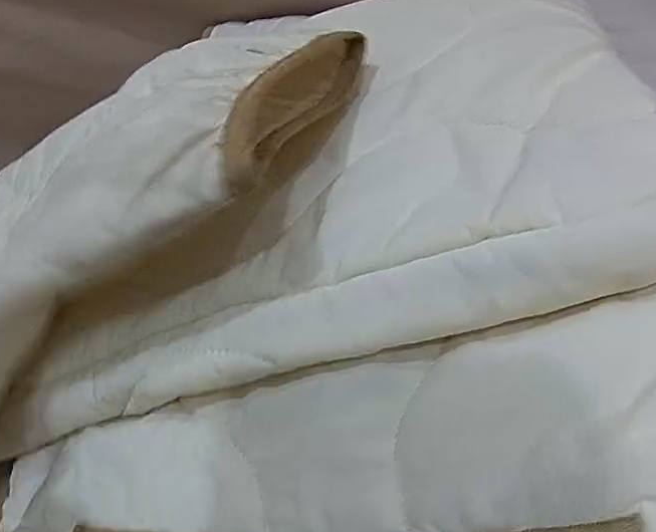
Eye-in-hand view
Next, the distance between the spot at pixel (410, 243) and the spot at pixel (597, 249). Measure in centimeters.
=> 4.7 centimeters.
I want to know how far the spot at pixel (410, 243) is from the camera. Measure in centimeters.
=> 15.8 centimeters.
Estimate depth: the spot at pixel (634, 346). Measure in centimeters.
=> 13.4 centimeters.
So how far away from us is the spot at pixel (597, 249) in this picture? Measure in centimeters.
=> 14.1 centimeters.
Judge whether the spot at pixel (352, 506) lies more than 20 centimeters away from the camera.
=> No.
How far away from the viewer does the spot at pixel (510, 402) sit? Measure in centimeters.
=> 13.7 centimeters.
